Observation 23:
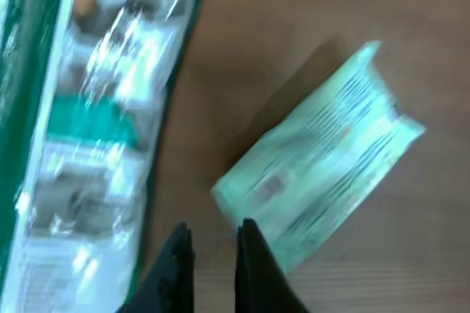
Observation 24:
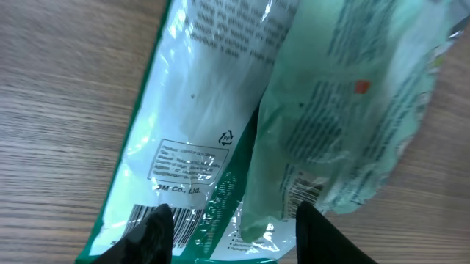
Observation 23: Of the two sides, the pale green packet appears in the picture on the right.
